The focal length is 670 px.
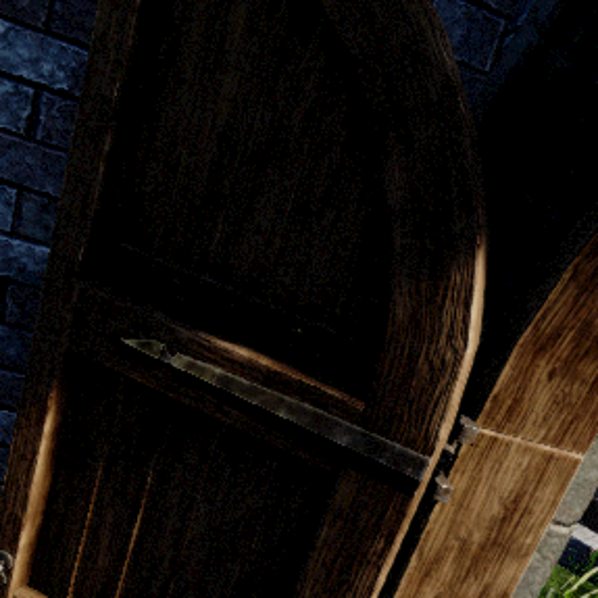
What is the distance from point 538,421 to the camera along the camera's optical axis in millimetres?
1975

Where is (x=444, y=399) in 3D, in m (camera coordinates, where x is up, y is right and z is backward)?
(-0.28, 0.38, -1.73)

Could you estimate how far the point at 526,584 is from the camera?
2384 millimetres

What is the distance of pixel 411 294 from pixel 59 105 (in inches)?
65.9

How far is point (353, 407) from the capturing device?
1.83 metres

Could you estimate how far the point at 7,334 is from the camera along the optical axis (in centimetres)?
283

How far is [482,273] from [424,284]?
158mm

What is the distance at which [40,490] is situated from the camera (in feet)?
7.44

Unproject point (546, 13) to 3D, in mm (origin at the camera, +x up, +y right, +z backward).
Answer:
(620, 560, -1653)

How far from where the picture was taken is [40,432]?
2191mm

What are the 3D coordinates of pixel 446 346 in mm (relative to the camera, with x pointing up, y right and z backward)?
(-139, 380, -1721)

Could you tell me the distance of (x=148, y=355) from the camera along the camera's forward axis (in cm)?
202

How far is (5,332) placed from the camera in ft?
9.27

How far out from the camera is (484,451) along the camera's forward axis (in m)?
1.99
